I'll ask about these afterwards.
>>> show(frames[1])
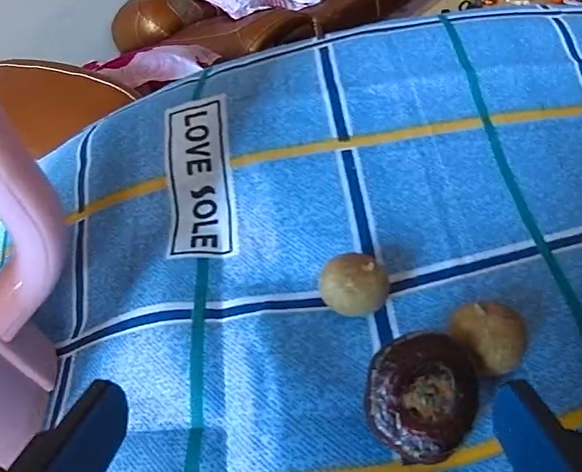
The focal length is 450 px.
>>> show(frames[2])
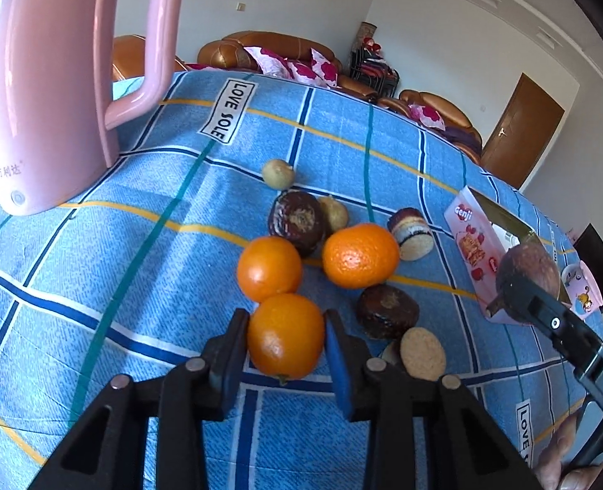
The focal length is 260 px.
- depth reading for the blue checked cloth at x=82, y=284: 0.10 m
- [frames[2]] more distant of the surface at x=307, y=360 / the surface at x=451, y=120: the surface at x=451, y=120
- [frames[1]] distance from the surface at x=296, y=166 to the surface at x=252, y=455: 0.14 m
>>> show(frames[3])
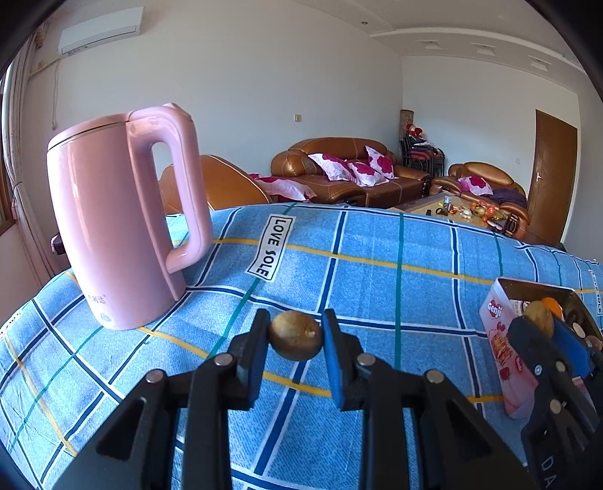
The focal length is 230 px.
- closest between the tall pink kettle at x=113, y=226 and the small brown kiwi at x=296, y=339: the small brown kiwi
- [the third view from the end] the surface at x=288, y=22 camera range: 1.80 m
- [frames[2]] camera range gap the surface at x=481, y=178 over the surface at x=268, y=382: 0.20 m
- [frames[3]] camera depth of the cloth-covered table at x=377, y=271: 0.25 m
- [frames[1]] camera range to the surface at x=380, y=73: 0.23 m
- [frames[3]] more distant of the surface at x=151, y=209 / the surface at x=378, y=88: the surface at x=378, y=88
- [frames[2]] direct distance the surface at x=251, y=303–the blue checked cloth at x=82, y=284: 0.10 m
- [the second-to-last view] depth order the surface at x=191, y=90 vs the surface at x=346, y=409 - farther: the surface at x=191, y=90
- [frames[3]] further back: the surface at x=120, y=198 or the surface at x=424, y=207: the surface at x=424, y=207
